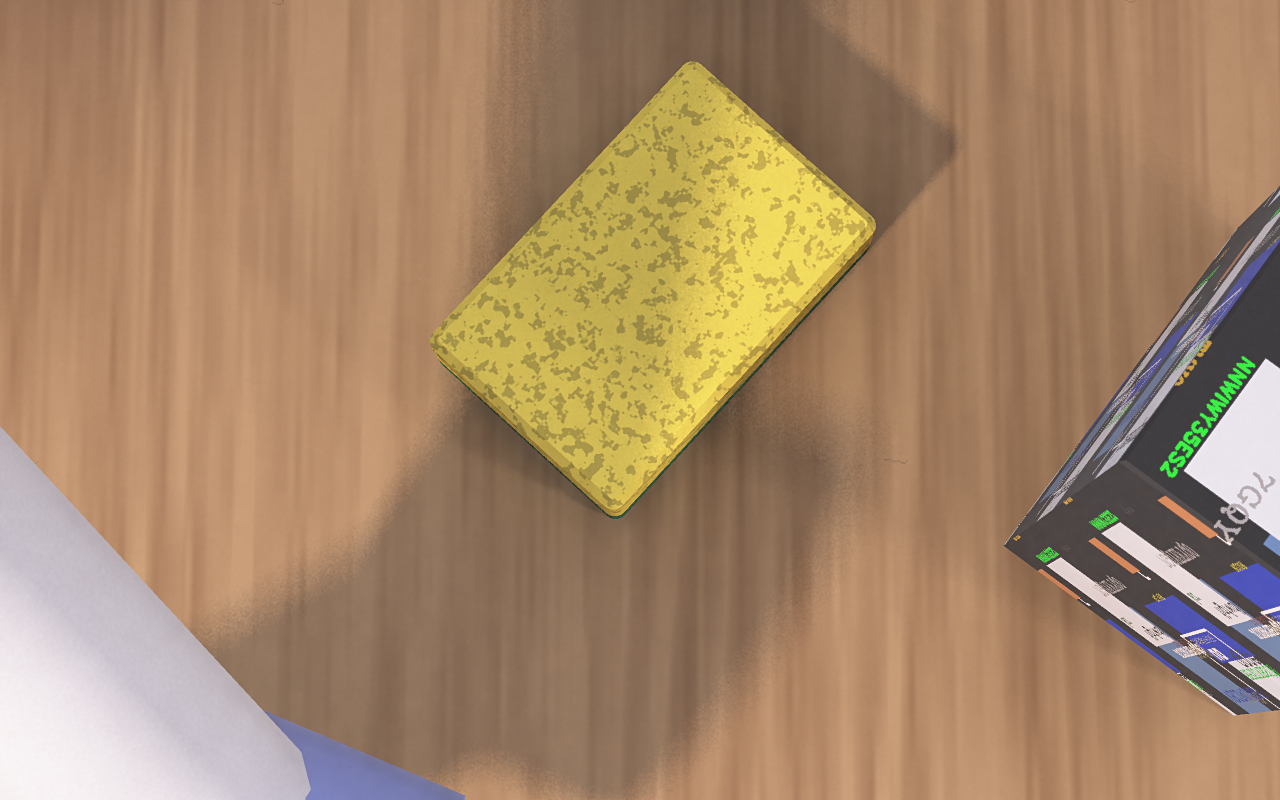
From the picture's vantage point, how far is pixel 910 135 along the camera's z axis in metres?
0.654

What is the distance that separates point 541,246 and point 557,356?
25mm

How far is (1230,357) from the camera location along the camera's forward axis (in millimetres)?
473

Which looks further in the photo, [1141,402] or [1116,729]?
[1116,729]

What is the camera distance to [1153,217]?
2.135 ft

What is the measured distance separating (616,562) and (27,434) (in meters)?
0.137

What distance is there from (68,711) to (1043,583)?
0.247m

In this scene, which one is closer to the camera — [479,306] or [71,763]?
[71,763]

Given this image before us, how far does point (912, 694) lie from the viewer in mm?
637

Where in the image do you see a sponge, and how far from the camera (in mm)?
(653, 289), 624 mm

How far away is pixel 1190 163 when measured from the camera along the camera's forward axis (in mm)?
652

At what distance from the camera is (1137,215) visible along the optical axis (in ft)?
2.136

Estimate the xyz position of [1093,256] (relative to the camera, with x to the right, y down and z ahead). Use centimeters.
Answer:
(10.4, -3.3, 65.0)

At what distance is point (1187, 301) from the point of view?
2.061 ft

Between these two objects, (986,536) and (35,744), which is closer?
(35,744)

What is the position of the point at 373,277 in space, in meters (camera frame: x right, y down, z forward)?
(-0.061, -0.028, 0.652)

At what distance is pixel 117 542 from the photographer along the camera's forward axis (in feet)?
2.114

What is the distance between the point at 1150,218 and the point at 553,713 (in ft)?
0.579
